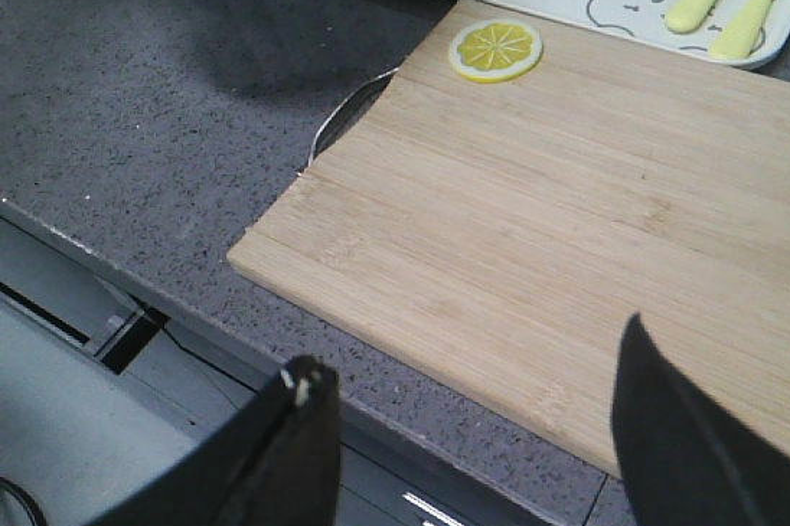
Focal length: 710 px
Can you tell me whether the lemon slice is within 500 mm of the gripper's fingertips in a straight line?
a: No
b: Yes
b
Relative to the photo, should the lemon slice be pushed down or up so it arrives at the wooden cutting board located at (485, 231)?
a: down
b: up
a
